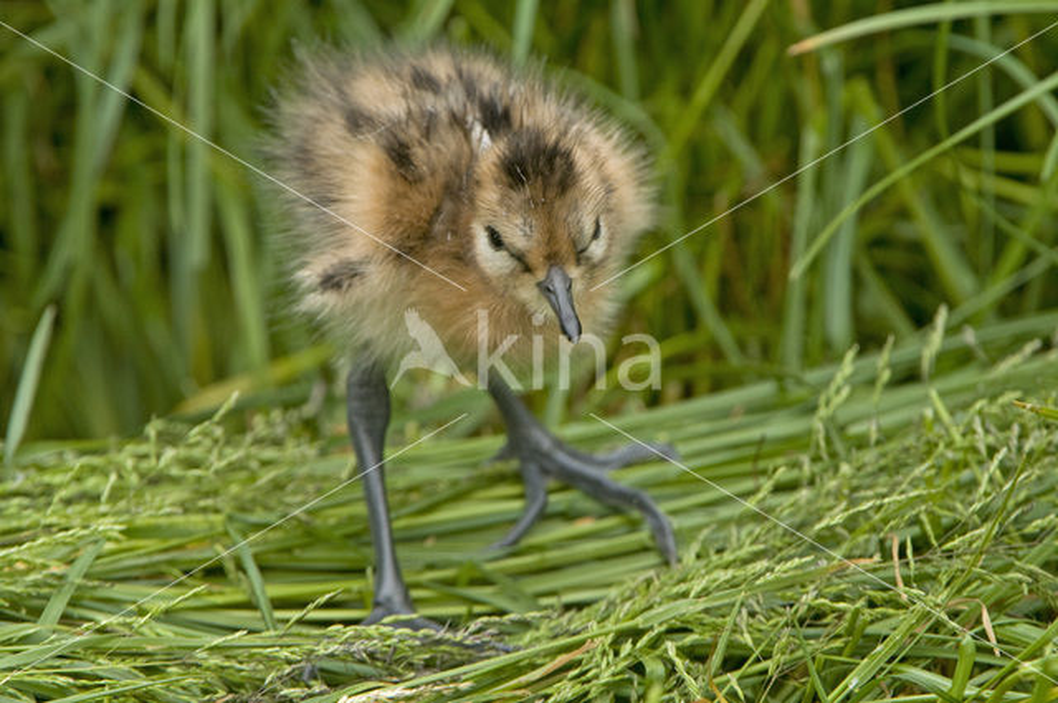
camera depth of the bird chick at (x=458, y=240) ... 312 mm
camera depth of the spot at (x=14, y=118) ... 459 mm
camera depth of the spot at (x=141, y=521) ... 333 mm
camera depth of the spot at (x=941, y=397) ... 368 mm
